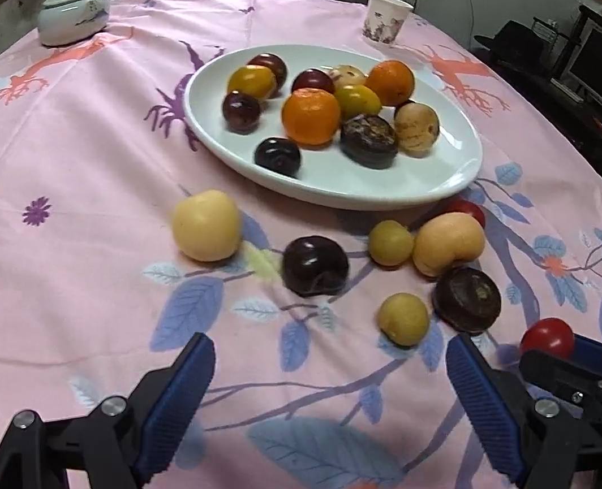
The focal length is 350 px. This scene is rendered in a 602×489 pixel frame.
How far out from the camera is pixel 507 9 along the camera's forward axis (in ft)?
3.336

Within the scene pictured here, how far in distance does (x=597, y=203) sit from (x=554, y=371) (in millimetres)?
302

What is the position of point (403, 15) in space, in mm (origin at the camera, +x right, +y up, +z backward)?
(150, 352, -432)

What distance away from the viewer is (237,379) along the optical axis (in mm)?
150

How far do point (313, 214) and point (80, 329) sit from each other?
0.157m

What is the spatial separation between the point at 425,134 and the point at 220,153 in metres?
0.162

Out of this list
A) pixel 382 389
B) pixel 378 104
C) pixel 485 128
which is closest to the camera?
pixel 382 389

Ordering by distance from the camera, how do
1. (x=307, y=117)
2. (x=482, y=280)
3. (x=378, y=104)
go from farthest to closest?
(x=378, y=104) > (x=307, y=117) > (x=482, y=280)

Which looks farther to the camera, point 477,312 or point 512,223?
point 512,223

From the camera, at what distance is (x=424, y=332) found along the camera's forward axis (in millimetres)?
164

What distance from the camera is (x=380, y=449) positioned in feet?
0.441

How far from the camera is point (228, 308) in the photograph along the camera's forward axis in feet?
0.571

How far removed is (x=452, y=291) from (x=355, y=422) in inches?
3.47

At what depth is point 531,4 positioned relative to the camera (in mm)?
970

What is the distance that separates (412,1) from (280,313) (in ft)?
4.275

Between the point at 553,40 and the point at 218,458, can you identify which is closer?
the point at 218,458

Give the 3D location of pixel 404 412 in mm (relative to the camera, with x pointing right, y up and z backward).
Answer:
(48, -81, -147)

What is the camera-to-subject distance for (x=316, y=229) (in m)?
0.217

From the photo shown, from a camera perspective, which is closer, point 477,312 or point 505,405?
point 505,405

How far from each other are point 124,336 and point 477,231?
0.200 m

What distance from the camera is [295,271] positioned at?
0.574 ft

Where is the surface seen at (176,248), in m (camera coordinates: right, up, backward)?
(-0.073, -0.002, -0.193)

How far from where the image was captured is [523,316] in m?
0.191
